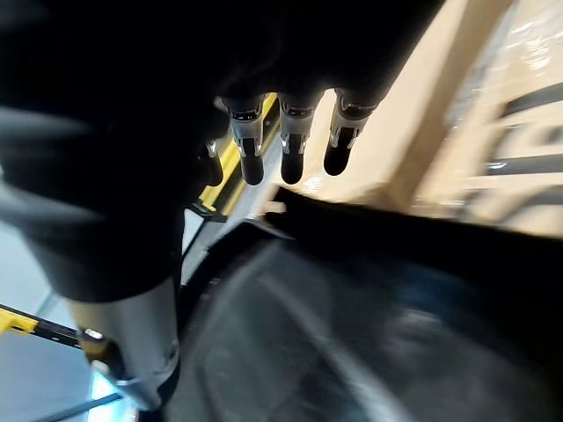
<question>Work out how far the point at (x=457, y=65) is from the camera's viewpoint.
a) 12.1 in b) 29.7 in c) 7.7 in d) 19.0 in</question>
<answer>c)</answer>
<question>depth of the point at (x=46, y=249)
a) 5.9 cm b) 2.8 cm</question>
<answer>a)</answer>
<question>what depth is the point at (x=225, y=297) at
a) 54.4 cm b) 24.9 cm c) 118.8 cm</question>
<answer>b)</answer>
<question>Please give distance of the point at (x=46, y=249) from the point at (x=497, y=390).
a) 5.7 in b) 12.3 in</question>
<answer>a)</answer>
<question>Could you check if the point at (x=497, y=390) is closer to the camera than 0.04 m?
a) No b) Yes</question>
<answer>a)</answer>
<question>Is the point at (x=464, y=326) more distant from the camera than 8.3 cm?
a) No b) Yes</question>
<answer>b)</answer>
